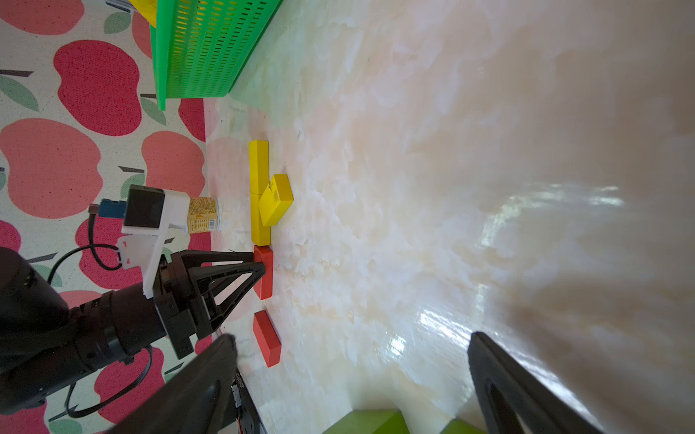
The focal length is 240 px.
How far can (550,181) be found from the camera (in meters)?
0.09

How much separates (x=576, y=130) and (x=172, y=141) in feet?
2.59

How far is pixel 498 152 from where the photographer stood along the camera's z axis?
0.10 metres

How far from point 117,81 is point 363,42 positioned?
2.292 feet

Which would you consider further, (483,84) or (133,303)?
(133,303)

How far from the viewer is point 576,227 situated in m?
0.08

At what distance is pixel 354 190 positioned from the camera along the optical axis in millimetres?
174

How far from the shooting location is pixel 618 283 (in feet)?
0.25

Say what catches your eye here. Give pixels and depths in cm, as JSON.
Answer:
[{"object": "small can", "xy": [203, 215], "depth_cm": 53.2}]

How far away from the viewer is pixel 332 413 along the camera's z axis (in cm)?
21.7

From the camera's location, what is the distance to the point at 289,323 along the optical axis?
28.2 centimetres

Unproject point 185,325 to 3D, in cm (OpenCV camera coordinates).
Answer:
(-13.9, 9.1, 20.8)

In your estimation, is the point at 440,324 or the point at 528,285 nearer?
the point at 528,285

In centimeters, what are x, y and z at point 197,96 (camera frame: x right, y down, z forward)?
(-22.8, -16.3, 37.0)

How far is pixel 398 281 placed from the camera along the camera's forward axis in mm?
148

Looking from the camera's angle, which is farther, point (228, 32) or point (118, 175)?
point (118, 175)

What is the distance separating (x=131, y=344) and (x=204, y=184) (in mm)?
572

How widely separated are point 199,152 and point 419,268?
2.415ft
